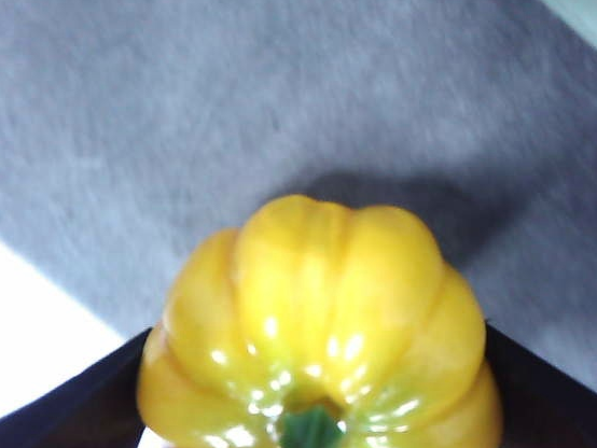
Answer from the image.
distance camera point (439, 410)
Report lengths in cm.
Approx. 8.4 cm
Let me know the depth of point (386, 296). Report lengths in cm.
Approx. 8.3 cm
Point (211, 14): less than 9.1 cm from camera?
No
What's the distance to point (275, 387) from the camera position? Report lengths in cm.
Approx. 8.5 cm
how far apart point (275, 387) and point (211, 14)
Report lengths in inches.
Approx. 3.7 in
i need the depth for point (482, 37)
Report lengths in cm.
Approx. 11.6 cm
